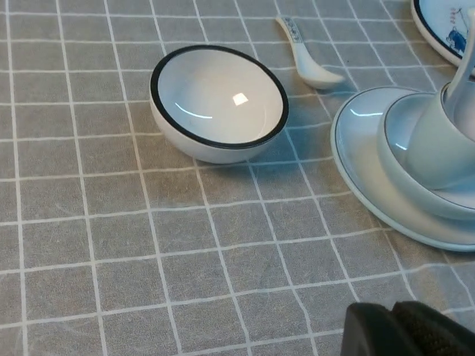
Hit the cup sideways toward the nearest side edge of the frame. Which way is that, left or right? Right.
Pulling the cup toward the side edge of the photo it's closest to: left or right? Right.
